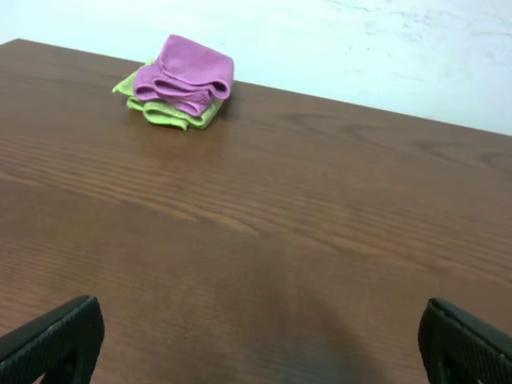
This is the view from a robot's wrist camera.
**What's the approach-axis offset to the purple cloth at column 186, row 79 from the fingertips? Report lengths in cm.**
37.6 centimetres.

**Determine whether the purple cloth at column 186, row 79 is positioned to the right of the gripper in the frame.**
Nope.

